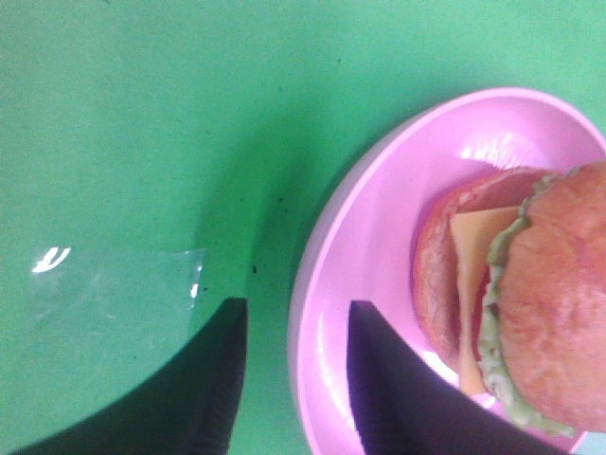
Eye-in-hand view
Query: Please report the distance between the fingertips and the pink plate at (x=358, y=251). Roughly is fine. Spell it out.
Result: Ten centimetres
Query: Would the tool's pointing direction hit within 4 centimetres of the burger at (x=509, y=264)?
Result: No
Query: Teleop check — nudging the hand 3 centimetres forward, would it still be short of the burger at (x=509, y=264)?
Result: Yes
